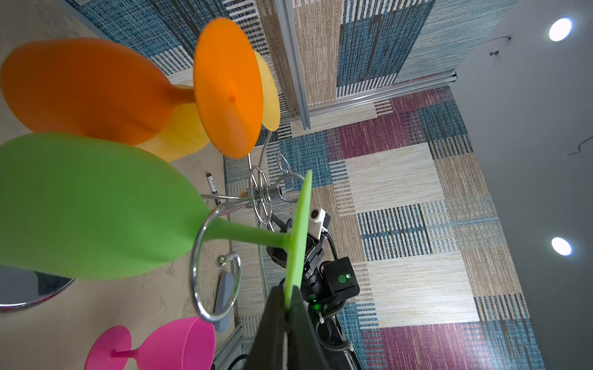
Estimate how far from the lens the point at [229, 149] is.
About 124 mm
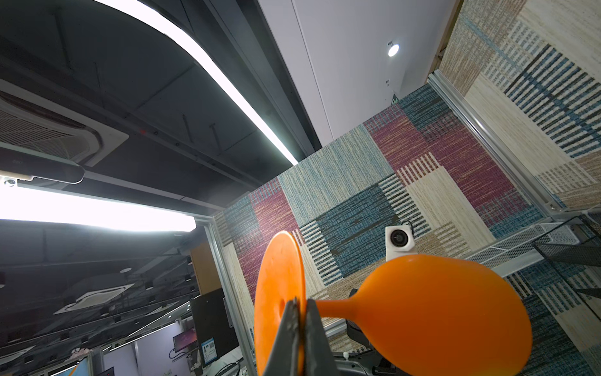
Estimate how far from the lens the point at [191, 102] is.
About 2555 mm
